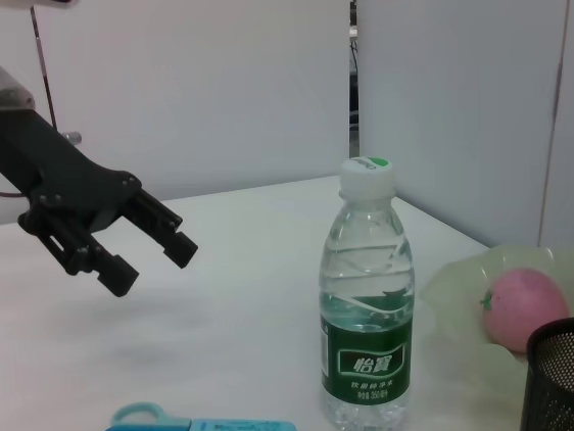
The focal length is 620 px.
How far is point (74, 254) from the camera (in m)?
0.43
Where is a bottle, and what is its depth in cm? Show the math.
Pixel: (366, 268)
Opposite edges: (320, 297), (413, 297)
Apparent size = 413 - 320 = 93 px
True size ≈ 5.6 cm
Depth = focal length * true size / apparent size = 620 * 5.6 / 93 = 37.3 cm
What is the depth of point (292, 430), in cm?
40.4
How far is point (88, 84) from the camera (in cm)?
77.3
